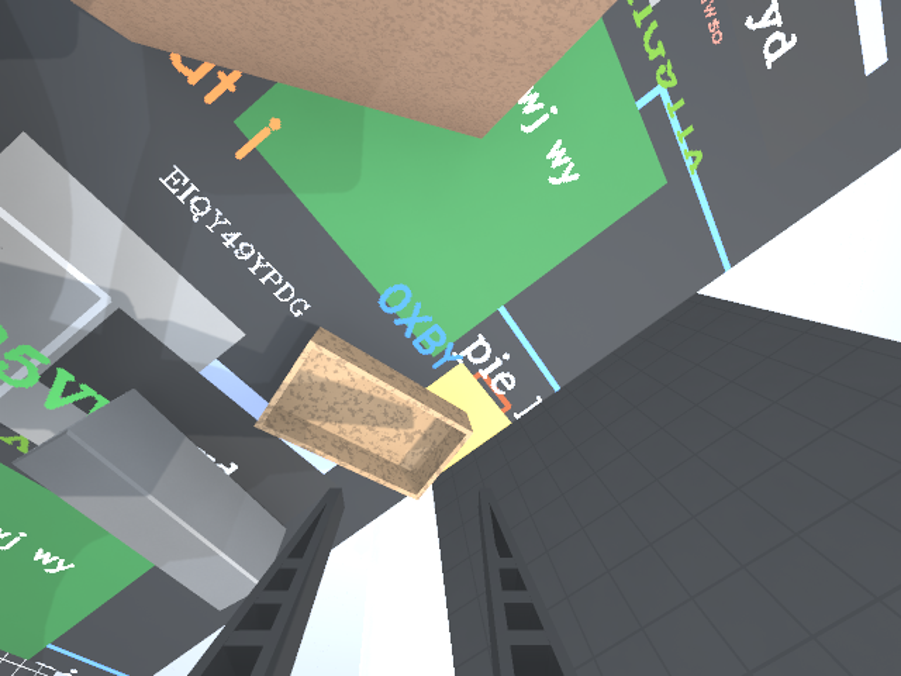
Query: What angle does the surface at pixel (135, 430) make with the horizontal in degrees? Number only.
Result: 90
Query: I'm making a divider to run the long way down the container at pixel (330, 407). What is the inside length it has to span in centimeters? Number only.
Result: 7.0
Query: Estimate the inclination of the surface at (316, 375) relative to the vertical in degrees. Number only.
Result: 90
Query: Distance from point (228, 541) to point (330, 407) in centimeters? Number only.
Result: 6.4
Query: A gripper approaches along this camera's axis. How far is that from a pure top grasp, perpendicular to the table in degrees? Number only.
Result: 21
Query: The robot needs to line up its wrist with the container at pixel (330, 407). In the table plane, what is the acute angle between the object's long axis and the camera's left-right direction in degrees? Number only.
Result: 37
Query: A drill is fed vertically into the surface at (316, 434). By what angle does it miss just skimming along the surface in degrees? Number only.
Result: 1
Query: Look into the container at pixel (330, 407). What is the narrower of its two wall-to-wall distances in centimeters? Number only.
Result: 3.7
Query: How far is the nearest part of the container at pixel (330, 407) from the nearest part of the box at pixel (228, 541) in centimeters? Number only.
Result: 3.6
